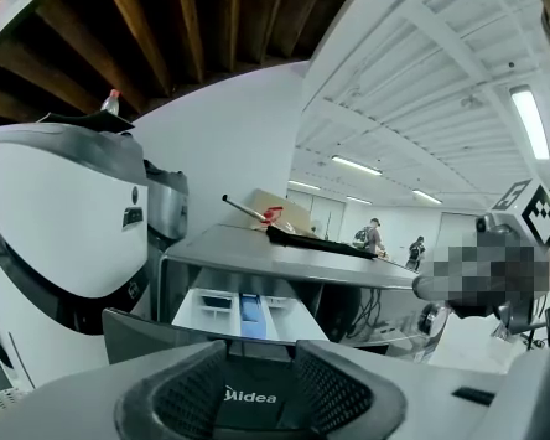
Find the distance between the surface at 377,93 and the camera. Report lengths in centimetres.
190.0 cm
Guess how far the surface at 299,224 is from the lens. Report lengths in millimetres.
1606 mm
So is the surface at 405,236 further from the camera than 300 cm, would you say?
yes
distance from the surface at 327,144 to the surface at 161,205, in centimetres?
336.2 cm
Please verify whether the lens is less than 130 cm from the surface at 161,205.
yes
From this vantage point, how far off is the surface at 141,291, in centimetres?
53.1 cm
